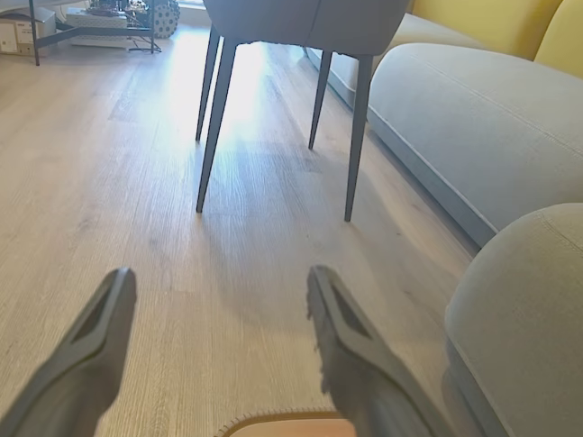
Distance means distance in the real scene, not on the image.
The distance of the spot at (154,8) from the spot at (562,27) is about 1983 mm.
The distance of the spot at (210,315) from the spot at (441,247) is about 619 mm.
Between the spot at (311,107) and the spot at (248,15), the distance is 1124 mm.
